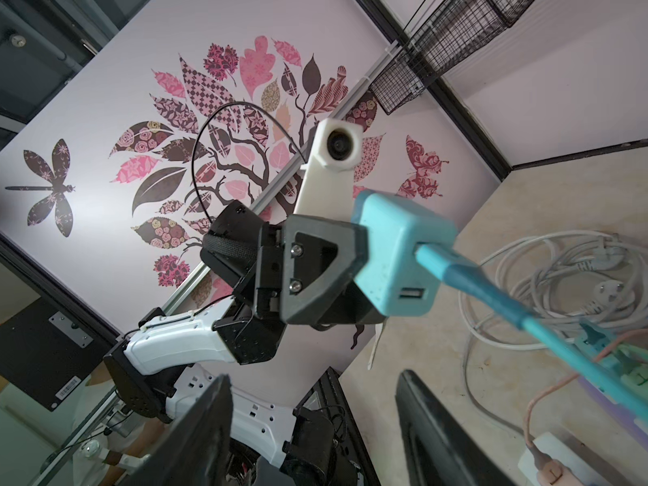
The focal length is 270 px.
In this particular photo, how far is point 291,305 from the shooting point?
0.533ft

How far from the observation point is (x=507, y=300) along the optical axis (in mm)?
75

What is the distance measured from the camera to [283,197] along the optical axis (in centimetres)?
71.8

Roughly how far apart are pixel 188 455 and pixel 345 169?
17.9cm

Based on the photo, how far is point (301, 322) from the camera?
166 millimetres

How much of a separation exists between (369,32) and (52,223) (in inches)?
36.11

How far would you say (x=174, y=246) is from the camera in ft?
2.23

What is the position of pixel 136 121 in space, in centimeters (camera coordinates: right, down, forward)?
(-45.7, -27.7, 63.3)

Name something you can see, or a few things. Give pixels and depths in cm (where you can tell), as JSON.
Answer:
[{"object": "coiled white cord", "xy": [546, 286]}, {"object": "plug", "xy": [399, 252], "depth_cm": 10.0}]

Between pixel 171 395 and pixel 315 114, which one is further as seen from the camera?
pixel 315 114

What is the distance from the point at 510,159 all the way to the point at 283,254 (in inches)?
33.38

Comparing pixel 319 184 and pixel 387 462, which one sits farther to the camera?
pixel 387 462

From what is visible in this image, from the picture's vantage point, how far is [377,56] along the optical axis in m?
0.73

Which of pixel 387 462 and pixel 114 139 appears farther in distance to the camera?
pixel 114 139

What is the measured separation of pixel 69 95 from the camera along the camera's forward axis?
601 mm

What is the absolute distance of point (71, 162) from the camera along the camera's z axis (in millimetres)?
616

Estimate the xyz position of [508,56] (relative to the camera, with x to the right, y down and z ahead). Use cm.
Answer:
(40.3, -38.2, 59.4)

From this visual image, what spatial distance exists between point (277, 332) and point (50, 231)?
69.9 centimetres
